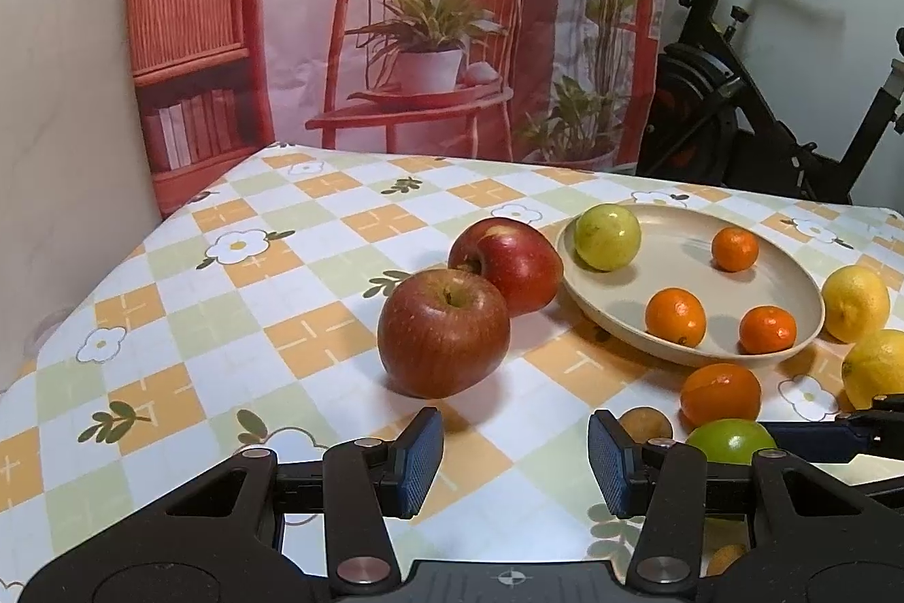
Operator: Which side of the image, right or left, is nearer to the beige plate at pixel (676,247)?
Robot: right
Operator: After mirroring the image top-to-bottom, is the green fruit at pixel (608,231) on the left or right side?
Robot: right
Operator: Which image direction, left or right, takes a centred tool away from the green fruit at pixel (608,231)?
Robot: left
